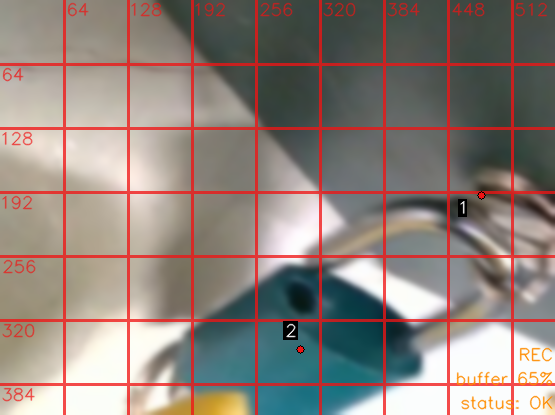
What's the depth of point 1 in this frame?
From where the picture was taken, point 1 is about 7.9 centimetres away.
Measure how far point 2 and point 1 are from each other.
Point 2 and point 1 sit about 3.0 centimetres from each other.
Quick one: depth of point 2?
Point 2 appears at a camera distance of 9.6 centimetres.
